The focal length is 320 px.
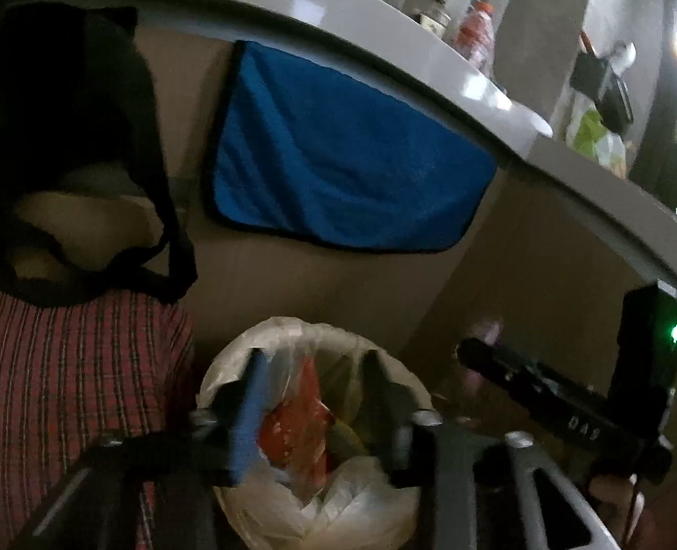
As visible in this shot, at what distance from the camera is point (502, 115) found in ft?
1.02

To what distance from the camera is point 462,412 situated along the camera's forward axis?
18.12 inches

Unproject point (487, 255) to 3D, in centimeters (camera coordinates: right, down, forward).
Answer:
(23.3, -3.0, 45.5)

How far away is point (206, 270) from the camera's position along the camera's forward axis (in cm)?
30.6

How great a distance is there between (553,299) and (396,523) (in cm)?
33.9

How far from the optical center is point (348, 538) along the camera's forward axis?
0.17m

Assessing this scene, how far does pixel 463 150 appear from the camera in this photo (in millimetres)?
342

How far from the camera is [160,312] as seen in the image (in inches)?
10.71

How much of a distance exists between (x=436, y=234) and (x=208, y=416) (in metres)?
0.38

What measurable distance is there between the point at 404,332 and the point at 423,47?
17.77 inches

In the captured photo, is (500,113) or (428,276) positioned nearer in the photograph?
(500,113)

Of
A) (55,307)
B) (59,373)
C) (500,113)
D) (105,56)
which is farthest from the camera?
(500,113)

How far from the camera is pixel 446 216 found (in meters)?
0.40

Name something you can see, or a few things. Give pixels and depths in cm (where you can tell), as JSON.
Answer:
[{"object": "lined trash bin", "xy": [229, 364], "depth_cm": 25.6}, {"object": "red wrapper", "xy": [296, 433]}]

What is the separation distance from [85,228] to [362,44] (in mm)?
297

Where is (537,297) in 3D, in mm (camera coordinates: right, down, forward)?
(281, 32, 382)

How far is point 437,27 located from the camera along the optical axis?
496mm

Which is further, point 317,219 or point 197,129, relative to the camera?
point 317,219
